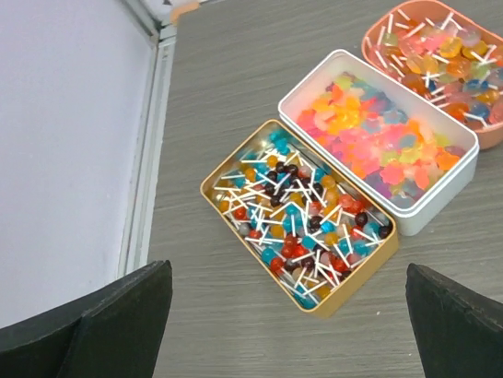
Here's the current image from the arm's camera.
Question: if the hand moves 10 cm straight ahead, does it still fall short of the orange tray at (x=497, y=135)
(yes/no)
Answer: yes

